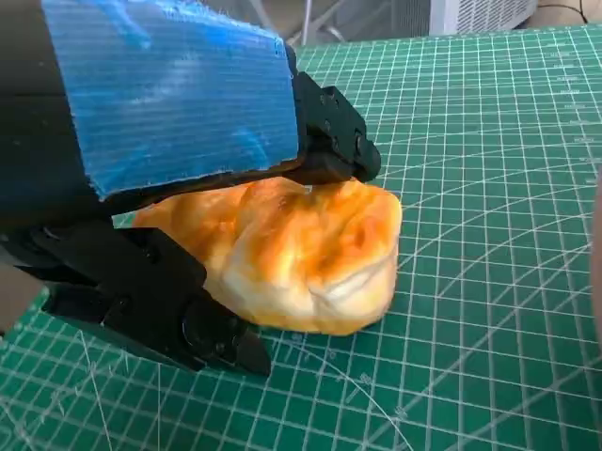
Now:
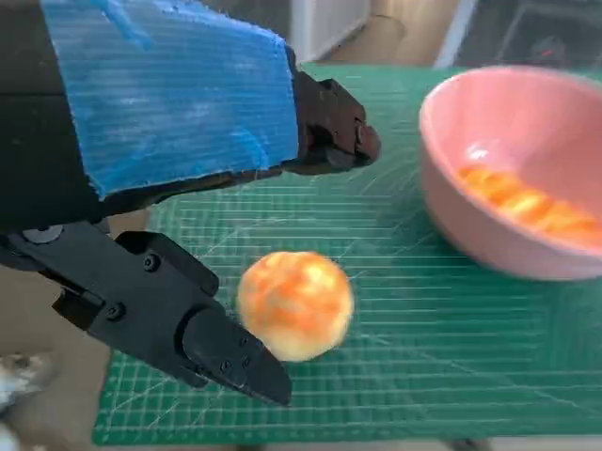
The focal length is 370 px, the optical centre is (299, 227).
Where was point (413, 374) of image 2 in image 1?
out of view
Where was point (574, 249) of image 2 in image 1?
out of view
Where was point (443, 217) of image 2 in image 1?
out of view
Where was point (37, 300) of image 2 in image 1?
out of view
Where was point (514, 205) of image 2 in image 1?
out of view
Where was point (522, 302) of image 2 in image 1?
out of view
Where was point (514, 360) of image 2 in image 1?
out of view
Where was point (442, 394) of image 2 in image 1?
out of view
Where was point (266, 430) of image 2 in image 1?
out of view
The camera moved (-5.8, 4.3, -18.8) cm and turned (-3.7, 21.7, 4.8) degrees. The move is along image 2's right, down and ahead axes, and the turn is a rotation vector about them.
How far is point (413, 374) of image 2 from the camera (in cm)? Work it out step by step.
Match in image 1: out of view, so can't triangulate
Depth by eye ≈ 24.9 cm
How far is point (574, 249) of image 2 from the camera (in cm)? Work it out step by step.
Match in image 1: out of view, so can't triangulate
Depth by eye ≈ 18.9 cm
